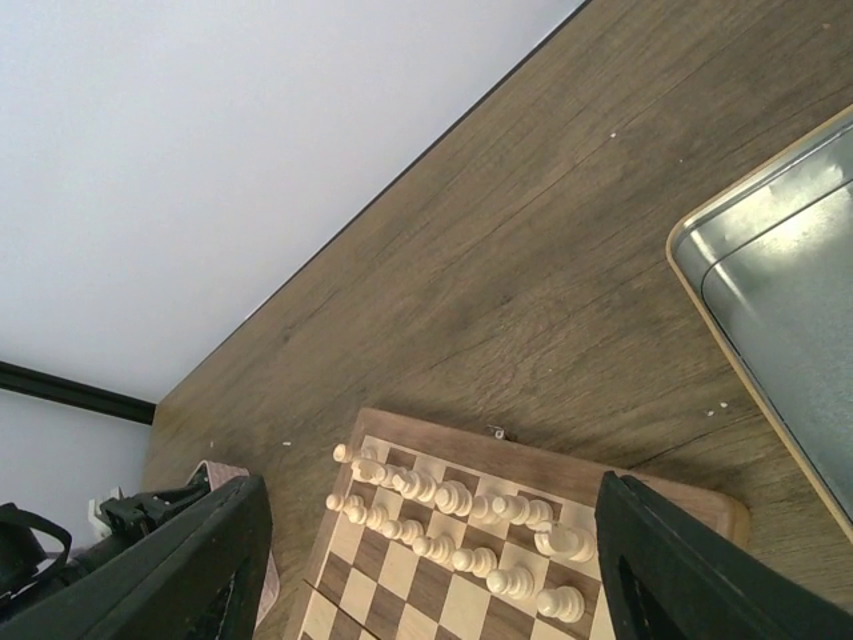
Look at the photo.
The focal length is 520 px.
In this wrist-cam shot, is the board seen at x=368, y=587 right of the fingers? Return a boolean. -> false
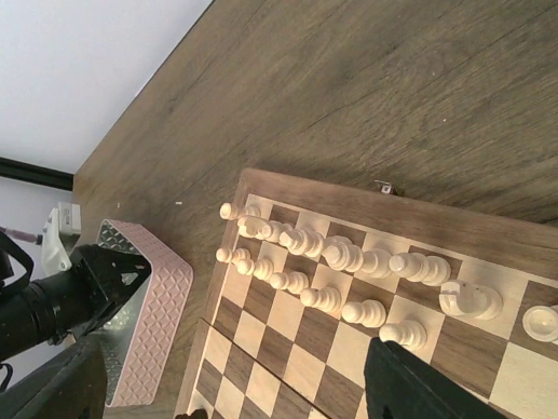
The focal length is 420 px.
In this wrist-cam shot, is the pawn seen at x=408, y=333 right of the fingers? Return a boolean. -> true
